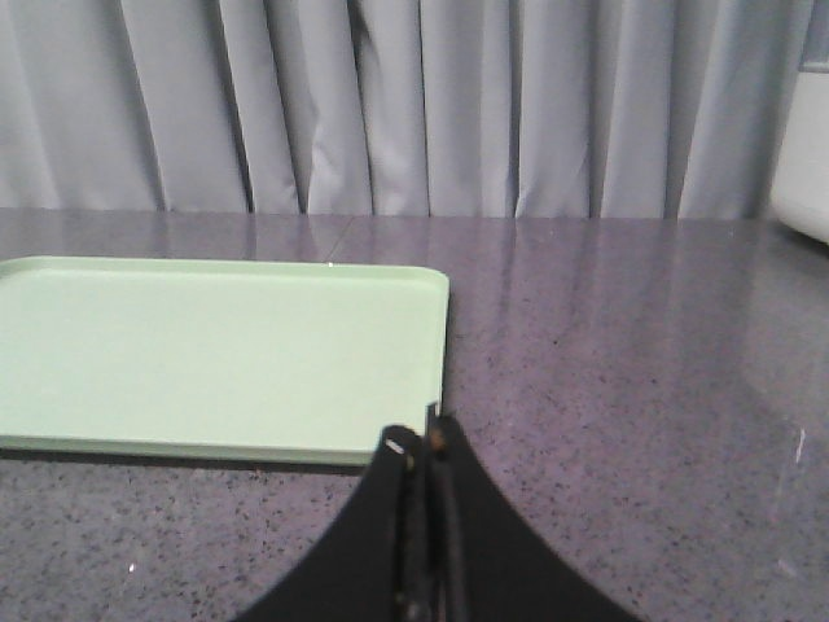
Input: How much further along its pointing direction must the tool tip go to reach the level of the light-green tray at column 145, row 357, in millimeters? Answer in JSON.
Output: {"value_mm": 257}
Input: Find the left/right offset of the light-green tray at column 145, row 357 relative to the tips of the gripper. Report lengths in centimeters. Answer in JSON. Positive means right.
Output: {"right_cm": -16.8}
